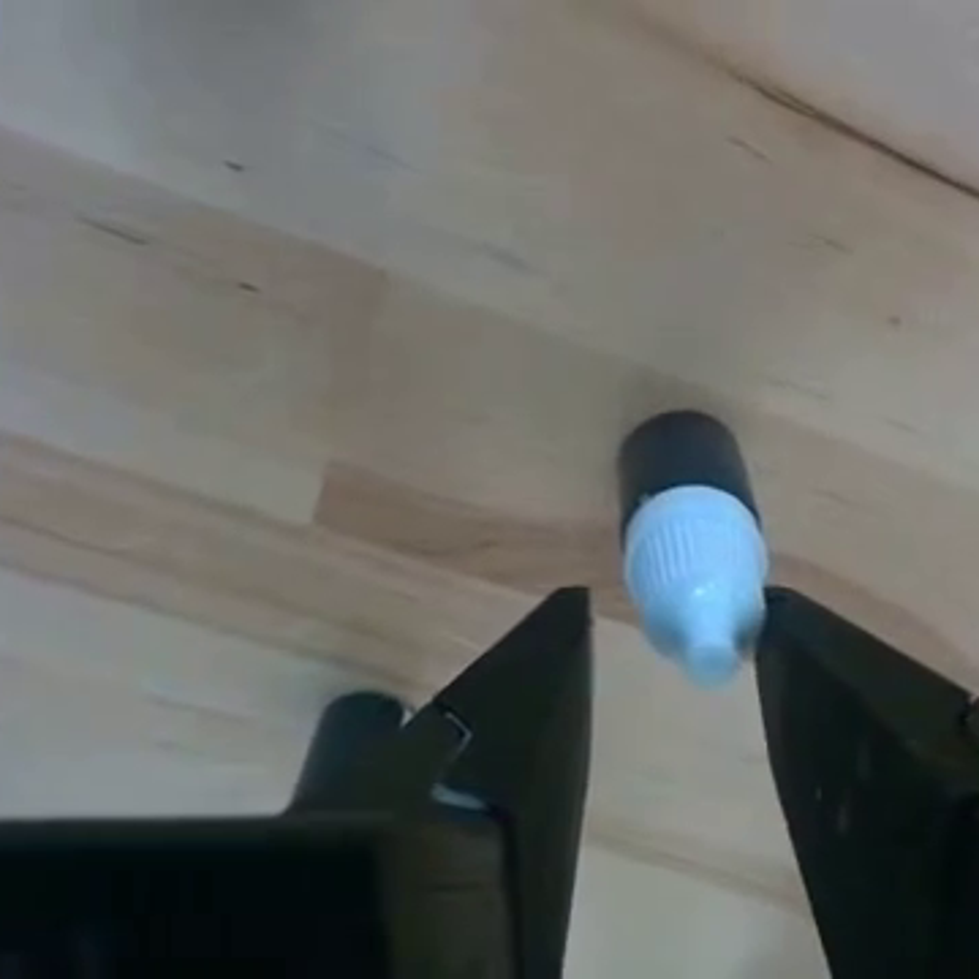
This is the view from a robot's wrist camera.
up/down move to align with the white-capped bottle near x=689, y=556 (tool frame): 1.3 centimeters up
